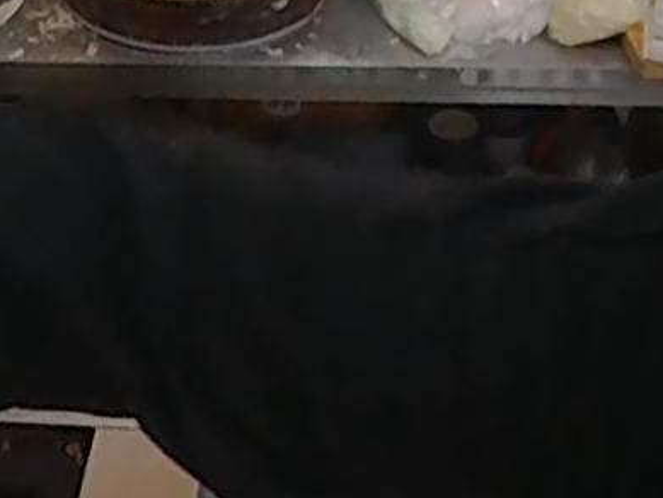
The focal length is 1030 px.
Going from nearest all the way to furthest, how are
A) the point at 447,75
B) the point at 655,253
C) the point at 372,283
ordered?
the point at 655,253 < the point at 372,283 < the point at 447,75

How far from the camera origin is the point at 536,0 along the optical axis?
129.7 cm

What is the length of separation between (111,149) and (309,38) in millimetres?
1023

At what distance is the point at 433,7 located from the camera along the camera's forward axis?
51.35 inches

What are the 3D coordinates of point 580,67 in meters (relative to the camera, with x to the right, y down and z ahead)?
(0.307, -0.224, 1.273)

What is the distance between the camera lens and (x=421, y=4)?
1.299m

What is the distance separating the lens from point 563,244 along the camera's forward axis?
0.825ft

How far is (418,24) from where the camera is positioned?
1.288 meters

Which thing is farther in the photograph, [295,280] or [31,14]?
[31,14]

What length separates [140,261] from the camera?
11.39 inches

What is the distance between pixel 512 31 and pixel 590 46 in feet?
0.325

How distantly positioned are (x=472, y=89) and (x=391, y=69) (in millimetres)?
109

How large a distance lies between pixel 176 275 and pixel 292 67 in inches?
40.13

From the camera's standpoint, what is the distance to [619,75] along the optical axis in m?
1.280

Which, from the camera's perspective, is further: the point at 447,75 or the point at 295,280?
the point at 447,75

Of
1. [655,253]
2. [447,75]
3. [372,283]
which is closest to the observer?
[655,253]

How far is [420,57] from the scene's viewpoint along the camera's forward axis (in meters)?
1.287

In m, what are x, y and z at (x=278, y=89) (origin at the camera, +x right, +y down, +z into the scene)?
(-0.069, -0.207, 1.325)

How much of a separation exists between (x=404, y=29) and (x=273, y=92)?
18.6 centimetres

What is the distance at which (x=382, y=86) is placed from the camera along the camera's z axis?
130.0 cm

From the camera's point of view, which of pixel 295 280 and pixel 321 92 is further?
pixel 321 92

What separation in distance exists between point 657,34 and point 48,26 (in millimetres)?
756

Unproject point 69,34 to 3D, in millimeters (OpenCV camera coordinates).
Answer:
(-330, -269, 1273)
